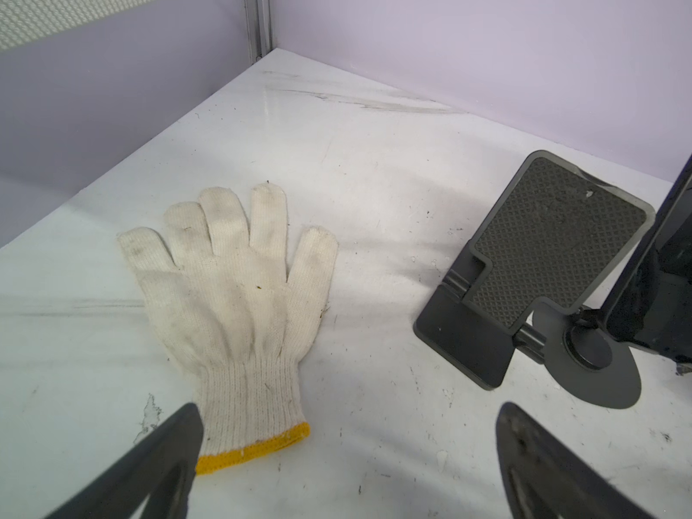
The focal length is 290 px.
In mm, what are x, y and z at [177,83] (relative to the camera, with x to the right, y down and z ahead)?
(-215, -211, 375)

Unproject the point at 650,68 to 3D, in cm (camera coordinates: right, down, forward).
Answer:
(37.0, -21.7, 34.1)

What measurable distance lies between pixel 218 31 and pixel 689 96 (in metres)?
0.615

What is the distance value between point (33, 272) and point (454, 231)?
34.3 cm

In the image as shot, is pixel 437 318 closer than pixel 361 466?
No

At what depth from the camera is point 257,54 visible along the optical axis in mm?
485

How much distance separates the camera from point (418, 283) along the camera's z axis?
0.812 feet

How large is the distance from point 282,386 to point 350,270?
0.101 meters

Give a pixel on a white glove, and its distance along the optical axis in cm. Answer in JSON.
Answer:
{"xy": [231, 292], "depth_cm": 21.7}

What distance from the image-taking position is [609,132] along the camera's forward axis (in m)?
0.401

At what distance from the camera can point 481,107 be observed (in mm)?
441

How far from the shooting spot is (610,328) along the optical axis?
0.172m

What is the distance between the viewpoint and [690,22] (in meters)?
0.306

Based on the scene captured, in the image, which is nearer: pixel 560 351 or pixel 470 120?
pixel 560 351

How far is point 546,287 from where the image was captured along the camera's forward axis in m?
0.167

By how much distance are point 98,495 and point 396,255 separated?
227 mm

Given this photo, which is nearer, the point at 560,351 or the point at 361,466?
the point at 361,466

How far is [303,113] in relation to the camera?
36.9 cm
